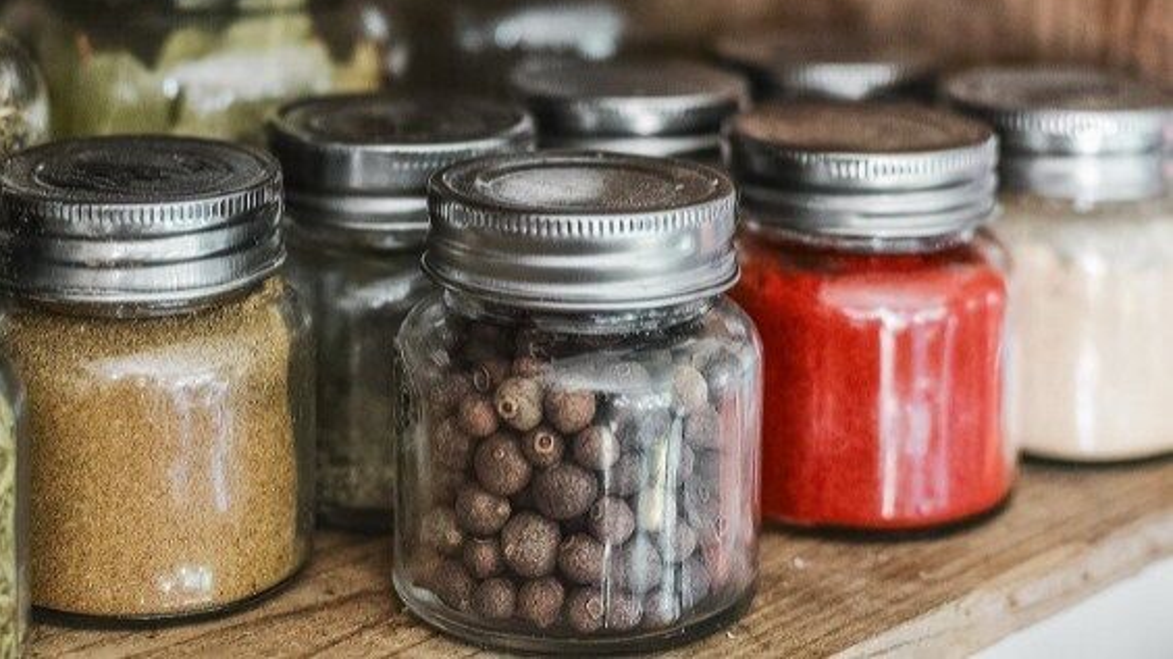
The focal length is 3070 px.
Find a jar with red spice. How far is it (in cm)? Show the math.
Position in the image: (876, 314)
Opposite edges: (847, 107), (901, 526)
Size in the image = sqrt((901 - 847)**2 + (526 - 107)**2) = 422 px
Physical size ~ 7.6 cm
Distance from the camera = focal length * physical size / size in the image = 3070 * 7.6 / 422 = 55.3 cm
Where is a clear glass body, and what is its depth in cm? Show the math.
Position in the image: (194, 50)
Opposite edges: (36, 55), (385, 42)
Size in the image = sqrt((385 - 36)**2 + (55 - 42)**2) = 349 px
Physical size ~ 6.7 cm
Distance from the camera = focal length * physical size / size in the image = 3070 * 6.7 / 349 = 58.9 cm
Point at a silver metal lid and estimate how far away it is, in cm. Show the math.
Position in the image: (581, 231)
Opposite edges: (435, 227), (731, 235)
Size in the image = sqrt((731 - 435)**2 + (235 - 227)**2) = 296 px
Physical size ~ 4.9 cm
Distance from the camera = focal length * physical size / size in the image = 3070 * 4.9 / 296 = 50.8 cm
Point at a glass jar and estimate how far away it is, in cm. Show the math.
Position in the image: (577, 410)
Opposite edges: (572, 651), (585, 156)
Size in the image = sqrt((585 - 572)**2 + (651 - 156)**2) = 495 px
Physical size ~ 8.2 cm
Distance from the camera = focal length * physical size / size in the image = 3070 * 8.2 / 495 = 50.9 cm
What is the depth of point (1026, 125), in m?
0.592
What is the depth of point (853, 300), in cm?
54.7
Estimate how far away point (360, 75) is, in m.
0.609
